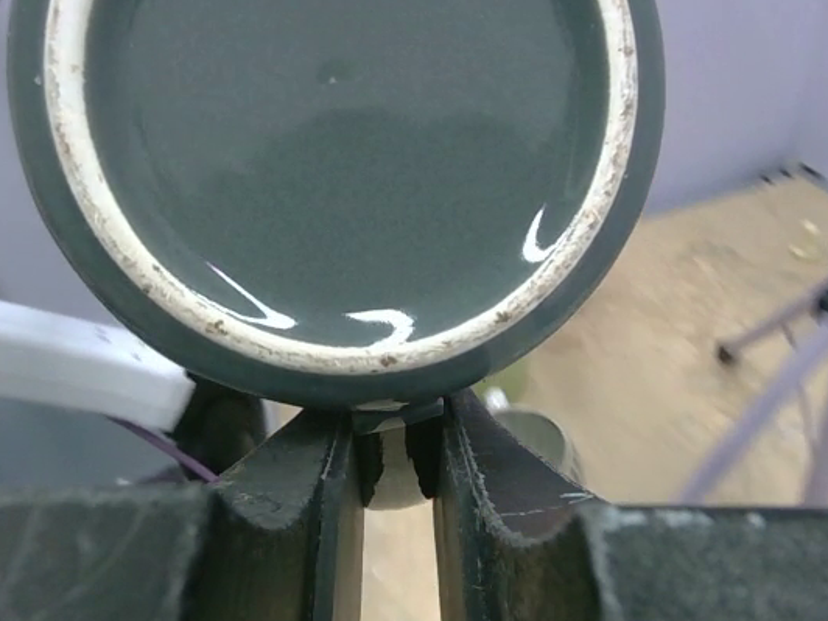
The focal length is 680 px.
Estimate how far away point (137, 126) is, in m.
0.084
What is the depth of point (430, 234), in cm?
9.0
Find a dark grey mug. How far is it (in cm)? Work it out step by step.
Location: (336, 95)
Opposite edges: (22, 158), (654, 158)
Apparent size = 654 - 22 = 632 px
True size ≈ 7.9 cm
Distance from the camera = focal length * true size / apparent size = 680 * 7.9 / 632 = 8.5 cm
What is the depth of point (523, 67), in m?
0.090
